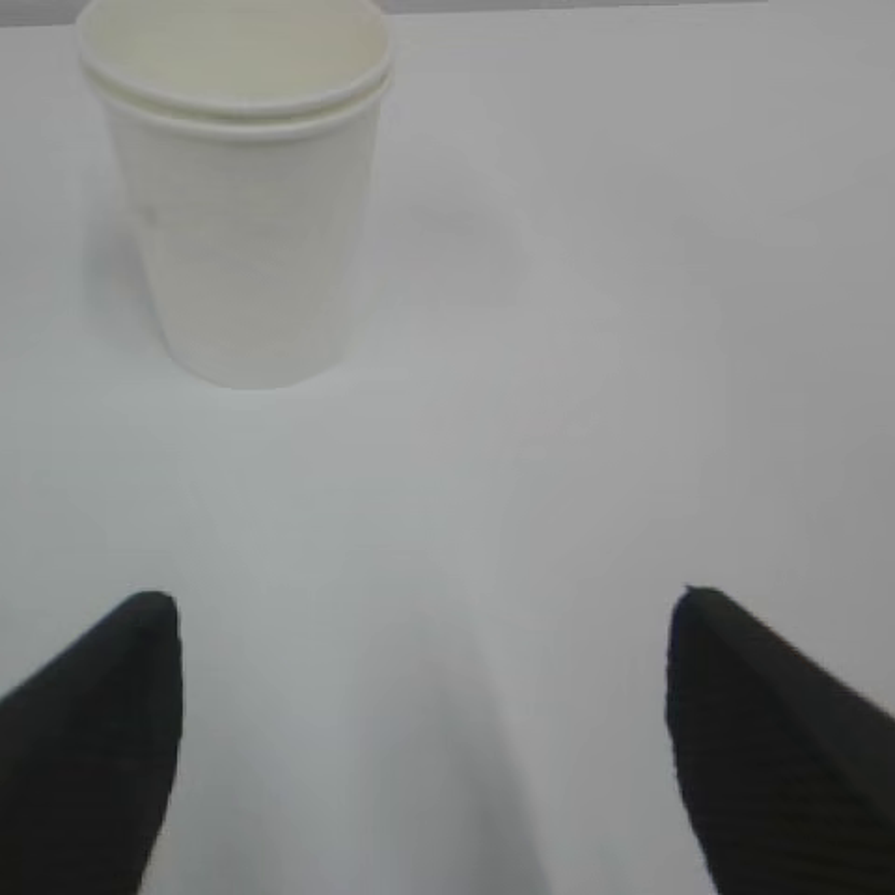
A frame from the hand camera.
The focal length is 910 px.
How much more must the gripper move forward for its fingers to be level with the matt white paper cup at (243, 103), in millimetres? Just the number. 93
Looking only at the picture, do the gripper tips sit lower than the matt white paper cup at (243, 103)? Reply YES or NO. YES.
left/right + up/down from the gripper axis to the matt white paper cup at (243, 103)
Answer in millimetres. 36 to the left, then 65 up
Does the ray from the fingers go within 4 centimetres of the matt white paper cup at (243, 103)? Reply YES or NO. NO.
